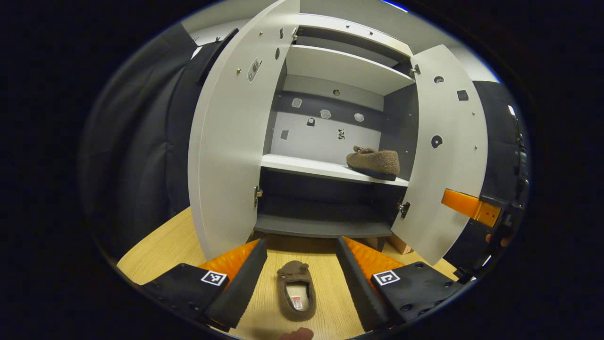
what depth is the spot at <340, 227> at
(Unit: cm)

45.4 cm

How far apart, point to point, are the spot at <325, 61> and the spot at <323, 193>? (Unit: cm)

66.2 cm

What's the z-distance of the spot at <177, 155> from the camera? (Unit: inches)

29.4 in

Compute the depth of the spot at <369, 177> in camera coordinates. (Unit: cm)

39.4 cm

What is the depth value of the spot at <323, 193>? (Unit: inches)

27.3 in

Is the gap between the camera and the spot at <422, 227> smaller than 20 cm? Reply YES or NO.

NO

